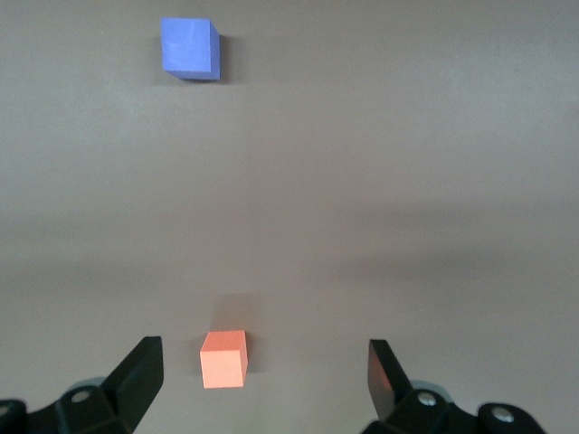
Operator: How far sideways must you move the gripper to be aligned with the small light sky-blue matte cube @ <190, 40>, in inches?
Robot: Left by 4 inches
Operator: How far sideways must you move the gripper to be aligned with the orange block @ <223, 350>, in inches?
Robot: Left by 3 inches
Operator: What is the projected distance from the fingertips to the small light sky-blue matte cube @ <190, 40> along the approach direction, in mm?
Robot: Approximately 286 millimetres
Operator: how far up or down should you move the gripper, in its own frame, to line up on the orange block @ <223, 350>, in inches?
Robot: Down by 7 inches
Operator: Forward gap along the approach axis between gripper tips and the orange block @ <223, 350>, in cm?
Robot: Approximately 34 centimetres
